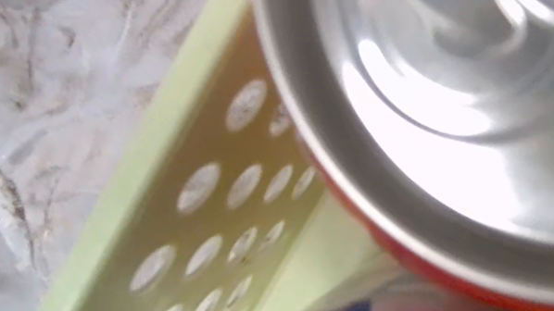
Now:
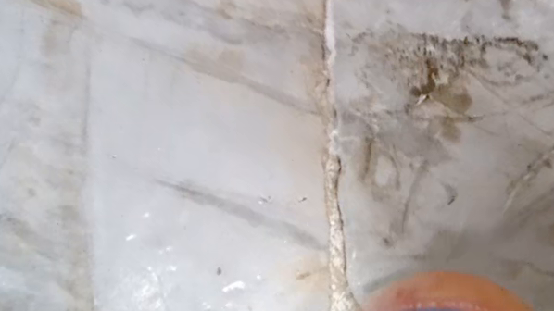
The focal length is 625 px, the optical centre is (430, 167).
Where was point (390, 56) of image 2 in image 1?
out of view
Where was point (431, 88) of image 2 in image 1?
out of view
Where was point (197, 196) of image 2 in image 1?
out of view
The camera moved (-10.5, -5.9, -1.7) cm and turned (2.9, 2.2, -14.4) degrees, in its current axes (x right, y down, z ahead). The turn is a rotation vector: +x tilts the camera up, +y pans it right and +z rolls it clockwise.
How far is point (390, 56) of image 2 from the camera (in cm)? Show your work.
Match in image 1: out of view, so can't triangulate
Depth ≈ 19.6 cm
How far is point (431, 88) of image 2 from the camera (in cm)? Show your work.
Match in image 1: out of view, so can't triangulate
Depth ≈ 19.5 cm
